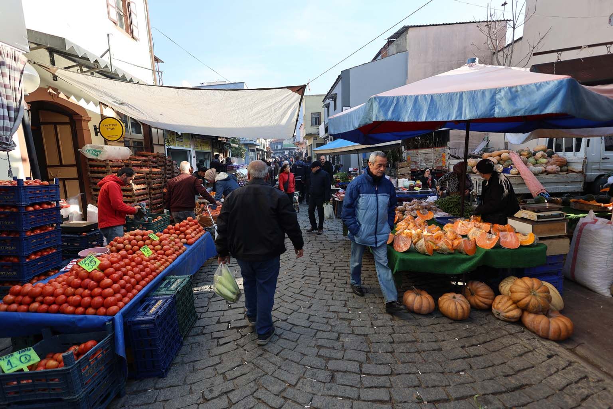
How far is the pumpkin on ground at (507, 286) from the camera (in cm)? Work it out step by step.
Edge pixels: (511, 276), (501, 294)
Physical size ≈ 27.8 cm
Apparent size = √((511 − 501)² + (294 − 276)²) = 21 px
Focal length ≈ 290 px
Distance from the camera = focal length × physical size / apparent size = 290 × 27.8 / 21 = 383.9 cm
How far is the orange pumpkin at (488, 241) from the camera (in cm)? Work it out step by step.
Edge pixels: (476, 238), (496, 244)
Physical size ≈ 28.6 cm
Apparent size = √((496 − 476)² + (244 − 238)²) = 21 px
Distance from the camera = focal length × physical size / apparent size = 290 × 28.6 / 21 = 395.0 cm
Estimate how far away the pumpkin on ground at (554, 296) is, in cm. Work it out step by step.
Edge pixels: (547, 282), (559, 311)
Physical size ≈ 40.7 cm
Apparent size = √((559 − 547)² + (311 − 282)²) = 31 px
Distance from the camera = focal length × physical size / apparent size = 290 × 40.7 / 31 = 380.7 cm
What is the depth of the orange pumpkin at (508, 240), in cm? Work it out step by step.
Edge pixels: (499, 243), (520, 243)
Physical size ≈ 28.0 cm
Apparent size = 520 − 499 = 21 px
Distance from the camera = focal length × physical size / apparent size = 290 × 28.0 / 21 = 386.7 cm
